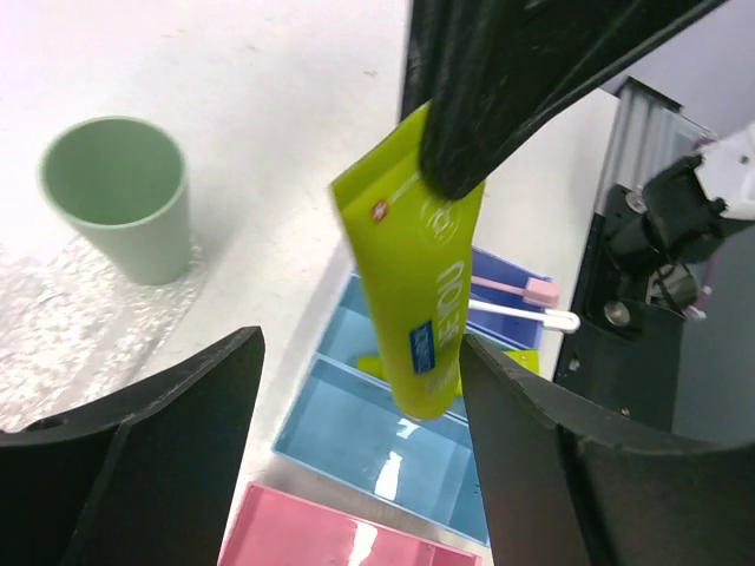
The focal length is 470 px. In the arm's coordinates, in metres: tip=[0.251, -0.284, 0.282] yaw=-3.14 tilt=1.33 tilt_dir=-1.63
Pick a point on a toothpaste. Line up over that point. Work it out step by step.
Toothpaste: at (413, 295)
Going straight down, the gripper lands at: (359, 341)
Gap right in the image ≈ 0.005 m
Gap up in the image ≈ -0.001 m
Image right, in the arm's axes = (cos(yaw), sin(yaw)) = (cos(-3.14), sin(-3.14)) = (-1.000, -0.002)
Image up, in the arm's axes = (-sin(yaw), cos(yaw)) = (0.002, -1.000)
Move = gap right × image right + gap up × image up = 0.005 × (-1.000, -0.002) + (-0.001) × (0.002, -1.000) = (-0.005, 0.001) m
New position = tip + move = (0.251, -0.284) + (-0.005, 0.001) = (0.246, -0.283) m
Distance to move = √((-0.005)² + 0.001²) = 0.005 m
Already lined up (within 0.02 m)? 0.005 < 0.02, so yes
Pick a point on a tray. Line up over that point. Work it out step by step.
Tray: at (366, 442)
Going straight down, the gripper lands at: (359, 341)
Gap right in the image ≈ 0.058 m
Gap up in the image ≈ 0.000 m
Image right, in the arm's axes = (cos(yaw), sin(yaw)) = (cos(-3.14), sin(-3.14)) = (-1.000, -0.002)
Image up, in the arm's axes = (-sin(yaw), cos(yaw)) = (0.002, -1.000)
Move = gap right × image right + gap up × image up = 0.058 × (-1.000, -0.002) + 0.000 × (0.002, -1.000) = (-0.058, 0.000) m
New position = tip + move = (0.251, -0.284) + (-0.058, 0.000) = (0.193, -0.284) m
Distance to move = √((-0.058)² + 0.000²) = 0.058 m
Already lined up (within 0.02 m)? 0.058 ≥ 0.02, so no
